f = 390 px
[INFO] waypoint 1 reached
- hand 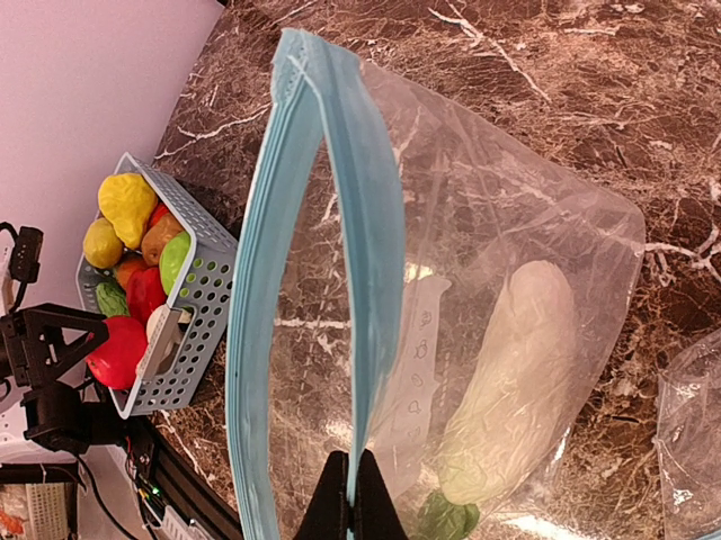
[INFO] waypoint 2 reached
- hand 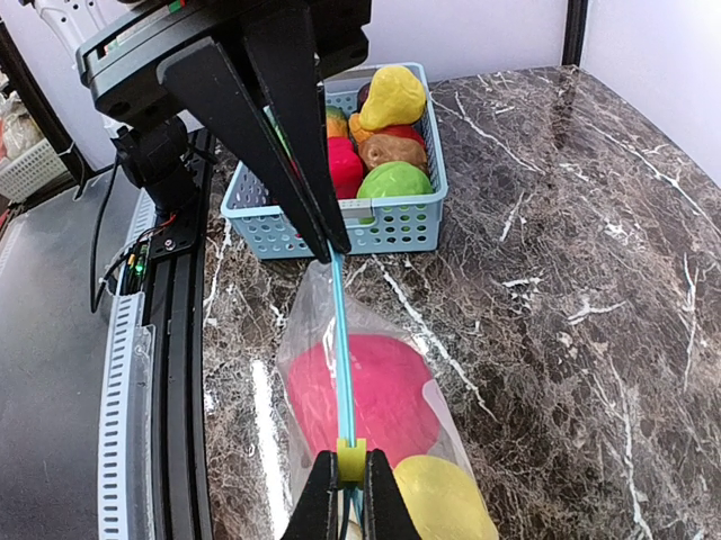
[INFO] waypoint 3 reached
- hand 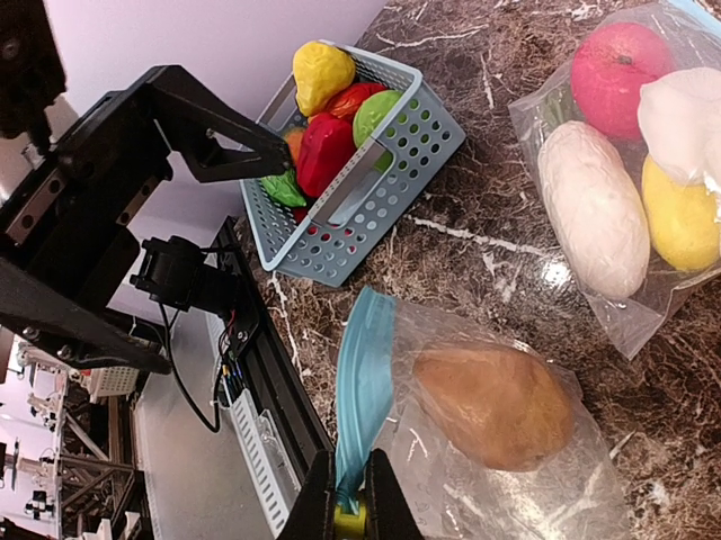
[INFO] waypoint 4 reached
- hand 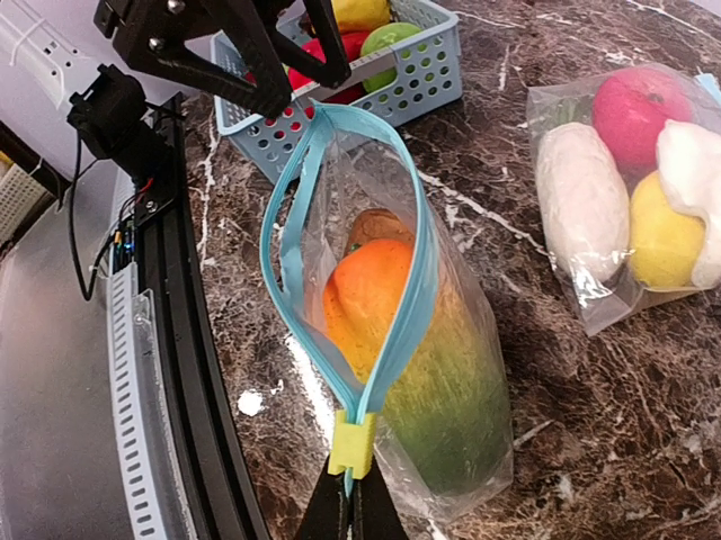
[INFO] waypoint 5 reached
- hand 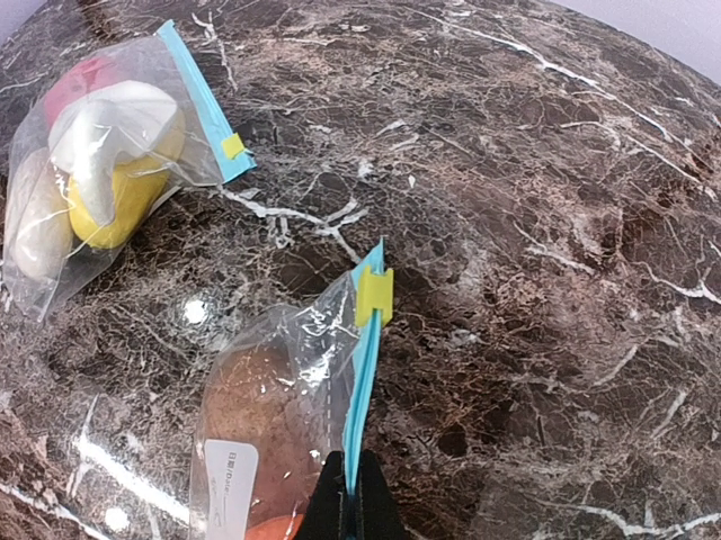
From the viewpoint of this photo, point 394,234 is 222 mm away.
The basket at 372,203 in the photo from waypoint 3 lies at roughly 325 mm from the camera.
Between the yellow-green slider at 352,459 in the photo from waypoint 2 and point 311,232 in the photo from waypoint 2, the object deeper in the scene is point 311,232 in the photo from waypoint 2.
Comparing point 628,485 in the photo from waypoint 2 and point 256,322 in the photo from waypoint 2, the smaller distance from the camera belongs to point 628,485 in the photo from waypoint 2.
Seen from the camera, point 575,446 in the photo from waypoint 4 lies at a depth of 167 mm.
